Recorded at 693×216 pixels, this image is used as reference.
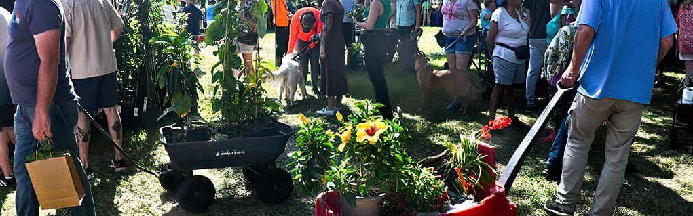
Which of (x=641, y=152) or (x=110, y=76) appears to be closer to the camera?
(x=110, y=76)

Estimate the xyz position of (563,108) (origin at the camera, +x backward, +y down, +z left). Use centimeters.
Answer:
(-643, 1, -204)

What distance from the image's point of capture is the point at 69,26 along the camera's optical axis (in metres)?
5.32

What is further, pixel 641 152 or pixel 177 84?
pixel 641 152

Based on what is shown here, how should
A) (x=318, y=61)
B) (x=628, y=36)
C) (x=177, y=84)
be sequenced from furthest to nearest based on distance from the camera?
(x=318, y=61)
(x=177, y=84)
(x=628, y=36)

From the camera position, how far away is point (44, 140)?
142 inches

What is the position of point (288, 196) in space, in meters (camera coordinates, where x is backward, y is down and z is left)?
(-4.86, 0.66, 0.43)

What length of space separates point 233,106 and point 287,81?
12.9 ft

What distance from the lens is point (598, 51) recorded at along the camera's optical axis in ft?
13.5

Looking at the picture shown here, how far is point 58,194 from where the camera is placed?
356 cm

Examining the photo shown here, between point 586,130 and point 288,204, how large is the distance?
209cm

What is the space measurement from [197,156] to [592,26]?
102 inches

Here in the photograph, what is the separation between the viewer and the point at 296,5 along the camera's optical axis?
20.5 meters

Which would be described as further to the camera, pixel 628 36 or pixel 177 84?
pixel 177 84

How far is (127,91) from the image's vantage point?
690 centimetres

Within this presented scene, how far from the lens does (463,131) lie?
7338 mm

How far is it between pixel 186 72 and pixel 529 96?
4472 mm

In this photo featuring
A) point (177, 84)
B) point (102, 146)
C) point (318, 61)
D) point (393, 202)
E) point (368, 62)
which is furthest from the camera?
point (318, 61)

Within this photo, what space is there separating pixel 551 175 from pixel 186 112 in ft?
9.88

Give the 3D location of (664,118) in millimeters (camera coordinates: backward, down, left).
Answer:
(-8003, 120, -3666)

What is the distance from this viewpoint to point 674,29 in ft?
13.9

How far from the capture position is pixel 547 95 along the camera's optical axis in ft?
28.3

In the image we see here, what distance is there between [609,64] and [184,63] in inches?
131
